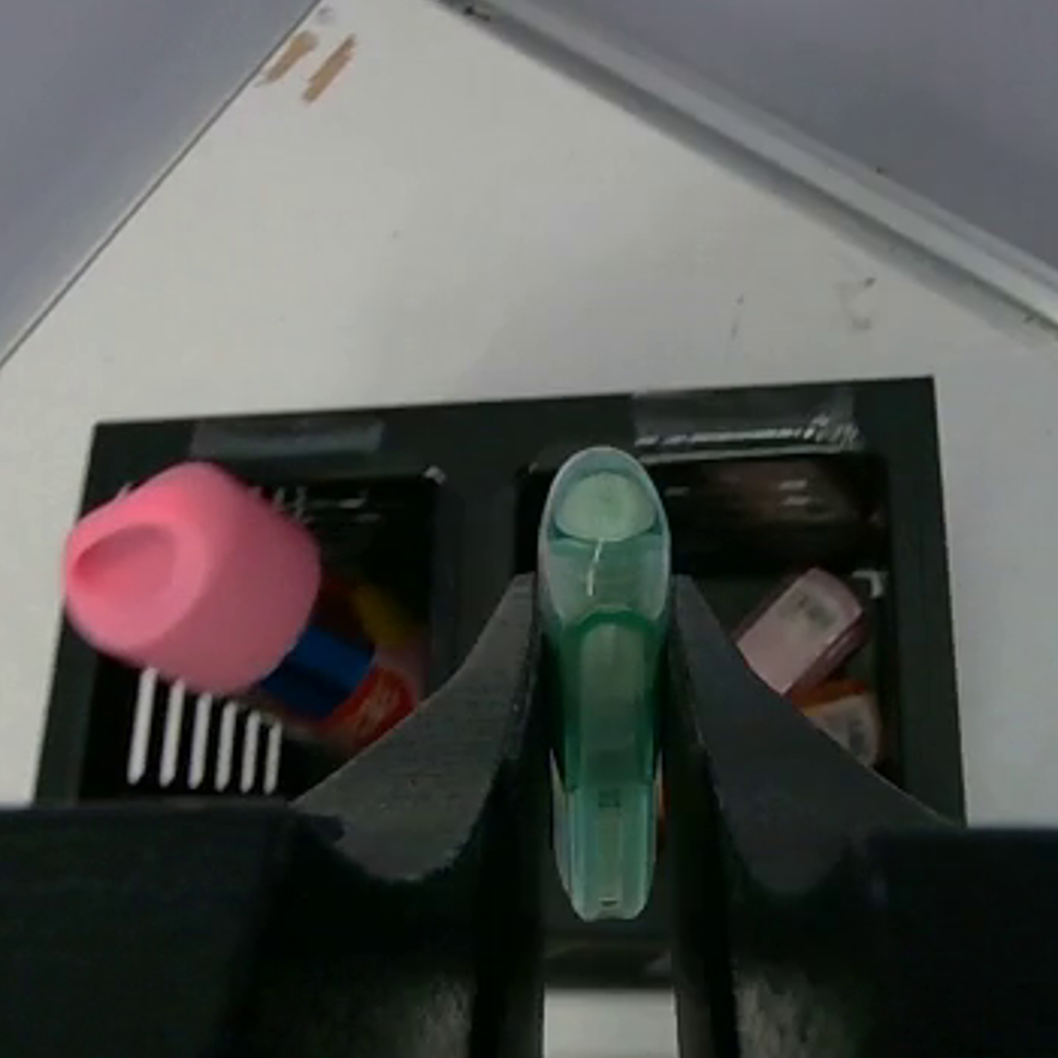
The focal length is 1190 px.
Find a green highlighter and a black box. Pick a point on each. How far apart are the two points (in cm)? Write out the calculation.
Green highlighter: at (603, 533), depth ≈ 12.2 cm
Black box: at (784, 479), depth ≈ 25.1 cm
Offset across the image ≈ 3.6 cm
Depth offset = 25.1 - 12.2 = 12.9 cm
Total distance = sqrt(offset across the image^2 + depth offset^2) = sqrt(3.6^2 + 12.9^2) = 13.4 cm
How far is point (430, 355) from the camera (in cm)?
40.9
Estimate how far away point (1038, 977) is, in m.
0.032
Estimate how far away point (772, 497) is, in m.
0.263
